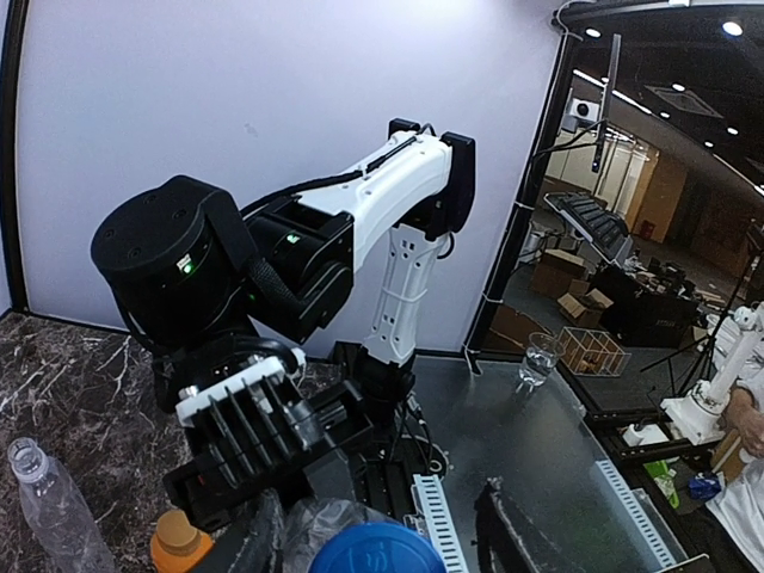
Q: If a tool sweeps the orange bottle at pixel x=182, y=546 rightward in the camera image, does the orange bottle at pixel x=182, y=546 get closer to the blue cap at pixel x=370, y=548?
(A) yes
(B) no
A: A
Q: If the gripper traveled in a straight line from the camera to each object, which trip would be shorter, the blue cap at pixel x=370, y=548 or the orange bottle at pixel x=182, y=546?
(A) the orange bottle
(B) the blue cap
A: B
